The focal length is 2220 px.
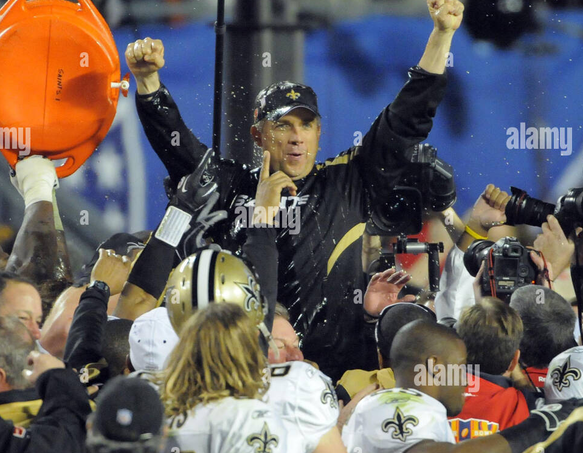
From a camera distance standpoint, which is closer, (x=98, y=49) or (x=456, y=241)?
(x=98, y=49)

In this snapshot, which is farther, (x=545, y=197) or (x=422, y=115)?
(x=545, y=197)

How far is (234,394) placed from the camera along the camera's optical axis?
4.71 metres

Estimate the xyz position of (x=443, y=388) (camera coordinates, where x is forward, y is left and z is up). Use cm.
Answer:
(551, -38, -40)

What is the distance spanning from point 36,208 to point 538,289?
1730 millimetres

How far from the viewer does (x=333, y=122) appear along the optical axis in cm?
1320

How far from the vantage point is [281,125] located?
7574mm

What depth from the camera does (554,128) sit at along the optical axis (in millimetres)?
13696

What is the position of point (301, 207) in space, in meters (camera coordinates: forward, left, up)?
(7.43, -0.03, 0.06)

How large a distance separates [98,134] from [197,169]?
1301mm

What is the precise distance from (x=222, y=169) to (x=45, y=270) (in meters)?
0.70

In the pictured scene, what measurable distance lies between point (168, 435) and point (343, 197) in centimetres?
292

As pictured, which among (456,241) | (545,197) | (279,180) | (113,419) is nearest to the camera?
(113,419)

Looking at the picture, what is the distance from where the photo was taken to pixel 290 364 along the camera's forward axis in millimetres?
5021

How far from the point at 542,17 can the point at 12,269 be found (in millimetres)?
6827

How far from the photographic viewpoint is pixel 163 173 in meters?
13.4

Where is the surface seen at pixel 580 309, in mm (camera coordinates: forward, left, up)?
(8502, -1103, -319)

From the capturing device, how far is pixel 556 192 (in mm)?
13591

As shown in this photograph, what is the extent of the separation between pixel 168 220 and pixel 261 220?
0.28 m

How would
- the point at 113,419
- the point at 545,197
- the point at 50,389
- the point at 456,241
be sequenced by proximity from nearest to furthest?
the point at 113,419, the point at 50,389, the point at 456,241, the point at 545,197

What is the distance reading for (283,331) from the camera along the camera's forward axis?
6.34 metres

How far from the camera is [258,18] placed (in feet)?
41.3
